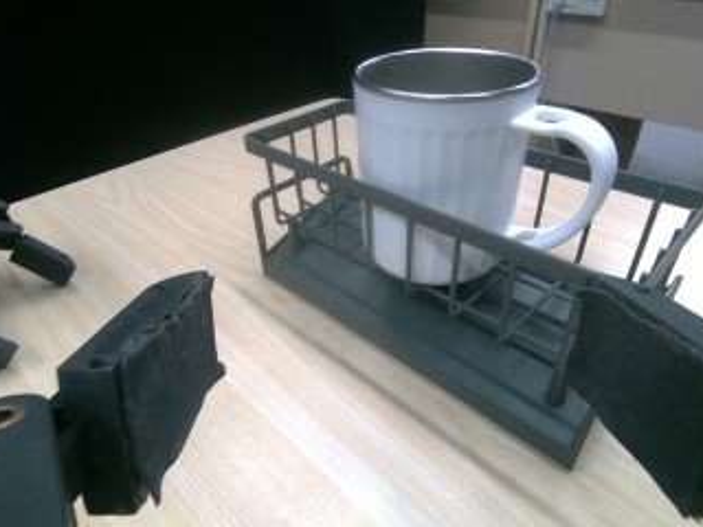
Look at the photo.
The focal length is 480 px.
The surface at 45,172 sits 29in from the camera.
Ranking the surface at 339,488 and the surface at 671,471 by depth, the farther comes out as the surface at 339,488.
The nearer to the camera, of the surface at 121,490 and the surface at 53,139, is the surface at 121,490.
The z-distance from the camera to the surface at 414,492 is 8in.
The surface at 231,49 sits 37in from the camera.
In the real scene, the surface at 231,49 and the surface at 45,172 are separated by 16in, point to point.
